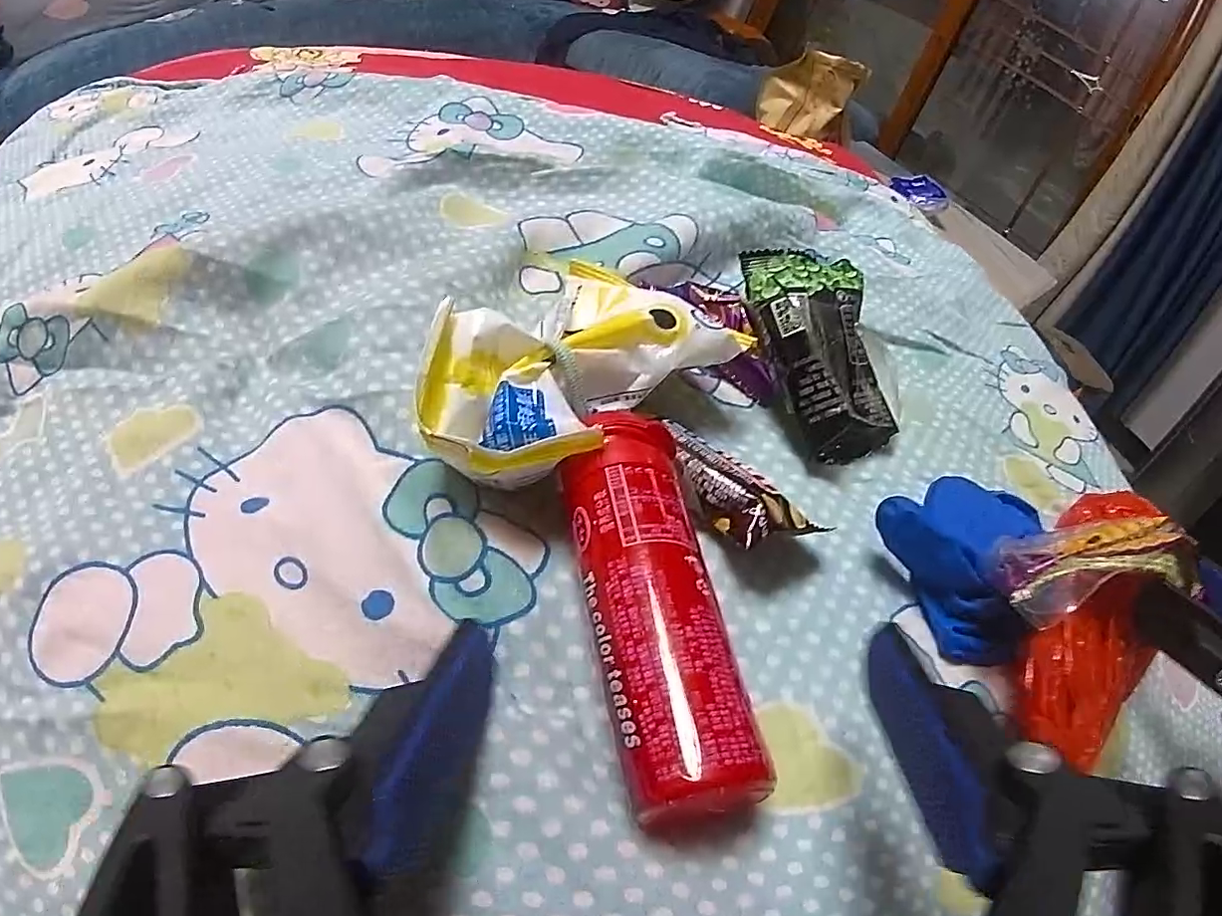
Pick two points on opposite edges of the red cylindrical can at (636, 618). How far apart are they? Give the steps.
Actual size ~ 2.5 cm
Edges: (593, 630), (715, 598)
Size in the image = sqrt((715 - 593)**2 + (630 - 598)**2) = 126 px
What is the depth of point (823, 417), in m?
0.193
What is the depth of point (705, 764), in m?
0.098
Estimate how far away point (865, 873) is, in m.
0.112
